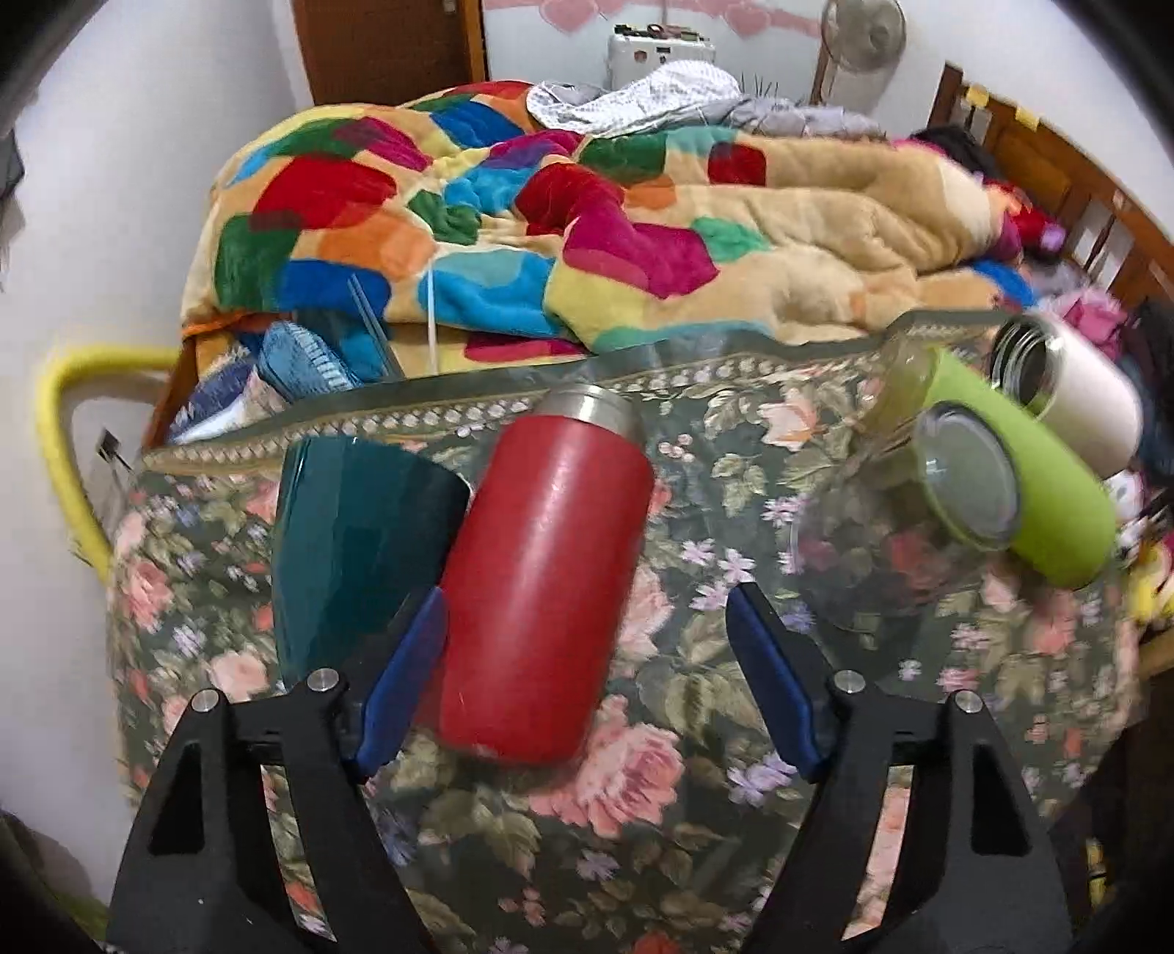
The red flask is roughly 6.0 cm across.
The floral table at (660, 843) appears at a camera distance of 12.9 cm.
